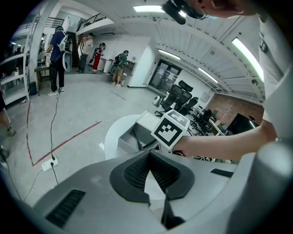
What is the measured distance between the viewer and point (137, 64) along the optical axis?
2.740m

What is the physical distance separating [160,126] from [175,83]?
5083 mm

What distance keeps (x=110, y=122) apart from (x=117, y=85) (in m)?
2.317

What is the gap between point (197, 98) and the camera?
207.4cm

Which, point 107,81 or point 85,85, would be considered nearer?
point 85,85

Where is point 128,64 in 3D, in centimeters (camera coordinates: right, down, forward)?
(-90.1, -248.5, 273.3)

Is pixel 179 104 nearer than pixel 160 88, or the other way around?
pixel 179 104

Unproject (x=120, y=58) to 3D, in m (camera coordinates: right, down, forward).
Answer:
(-1.069, -2.295, 2.117)

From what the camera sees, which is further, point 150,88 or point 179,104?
point 150,88

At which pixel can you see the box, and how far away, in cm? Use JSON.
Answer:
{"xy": [130, 139], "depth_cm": 29.4}

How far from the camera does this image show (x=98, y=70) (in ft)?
9.148

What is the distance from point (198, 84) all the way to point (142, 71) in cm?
373.3

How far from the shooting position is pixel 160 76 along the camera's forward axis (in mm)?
4409

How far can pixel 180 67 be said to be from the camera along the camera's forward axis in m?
3.785

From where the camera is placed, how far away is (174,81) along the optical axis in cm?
423.6

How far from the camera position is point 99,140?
0.796 m

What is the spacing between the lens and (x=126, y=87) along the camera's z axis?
126.99 inches

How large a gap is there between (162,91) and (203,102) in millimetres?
2985
